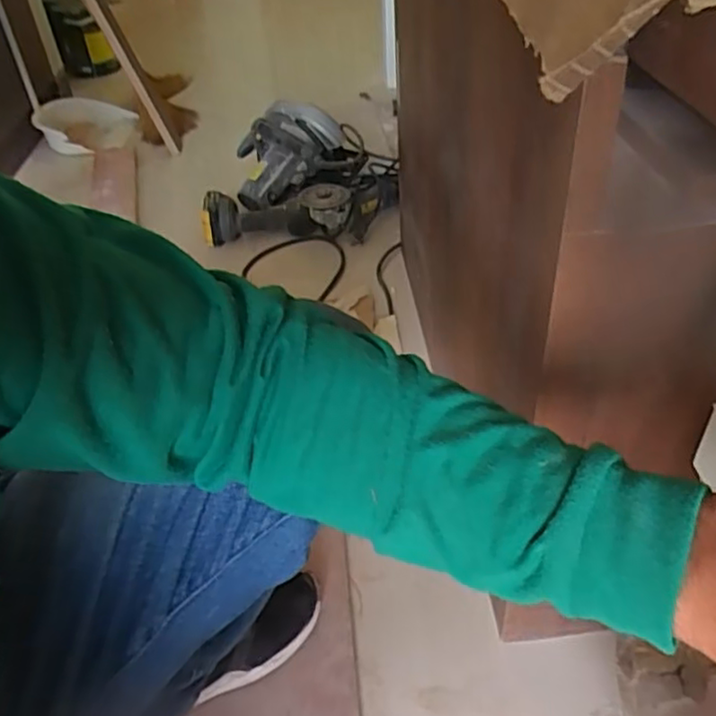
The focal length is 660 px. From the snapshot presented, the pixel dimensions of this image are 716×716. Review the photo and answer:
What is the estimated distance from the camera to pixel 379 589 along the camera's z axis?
2.510ft

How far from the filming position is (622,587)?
244 millimetres

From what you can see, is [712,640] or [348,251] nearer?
[712,640]

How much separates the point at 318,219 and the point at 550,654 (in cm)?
87.9

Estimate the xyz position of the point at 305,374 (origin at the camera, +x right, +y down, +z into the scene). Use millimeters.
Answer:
(-25, 7, 315)

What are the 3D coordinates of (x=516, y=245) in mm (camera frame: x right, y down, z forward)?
(120, -85, 497)

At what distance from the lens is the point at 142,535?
16.04 inches

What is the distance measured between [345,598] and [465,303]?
36.0cm

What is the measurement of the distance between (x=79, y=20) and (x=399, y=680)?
2.115m

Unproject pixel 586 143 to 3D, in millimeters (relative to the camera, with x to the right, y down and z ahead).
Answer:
(122, -114, 347)

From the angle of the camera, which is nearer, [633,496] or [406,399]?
[633,496]

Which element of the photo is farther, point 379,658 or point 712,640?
point 379,658

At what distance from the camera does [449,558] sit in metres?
0.293

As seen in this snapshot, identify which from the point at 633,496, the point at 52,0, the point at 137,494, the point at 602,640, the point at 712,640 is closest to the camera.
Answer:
the point at 712,640

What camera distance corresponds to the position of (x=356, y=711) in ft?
2.183

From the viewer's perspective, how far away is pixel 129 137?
70.66 inches

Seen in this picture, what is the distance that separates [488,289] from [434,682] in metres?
0.405

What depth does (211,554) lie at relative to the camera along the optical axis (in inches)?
16.42

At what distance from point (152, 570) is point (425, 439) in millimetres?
216

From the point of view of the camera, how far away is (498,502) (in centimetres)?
27.3

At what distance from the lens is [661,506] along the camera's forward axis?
0.249 meters

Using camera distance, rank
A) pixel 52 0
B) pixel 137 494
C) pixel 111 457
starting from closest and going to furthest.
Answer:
pixel 111 457
pixel 137 494
pixel 52 0
